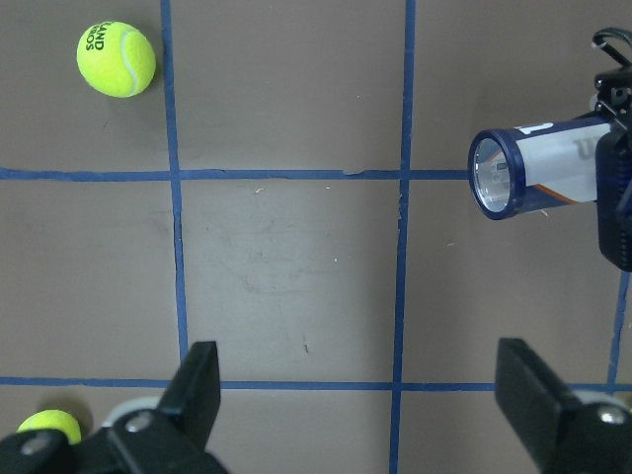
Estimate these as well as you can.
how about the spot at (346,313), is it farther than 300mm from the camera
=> yes
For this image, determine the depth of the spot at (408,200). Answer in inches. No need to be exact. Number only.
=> 19
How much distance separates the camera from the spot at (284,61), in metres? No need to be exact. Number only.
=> 0.46
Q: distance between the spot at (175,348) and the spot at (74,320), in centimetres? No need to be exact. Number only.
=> 12
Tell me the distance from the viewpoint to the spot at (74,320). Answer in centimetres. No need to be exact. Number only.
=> 51
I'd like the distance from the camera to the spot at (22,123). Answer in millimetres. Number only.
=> 474
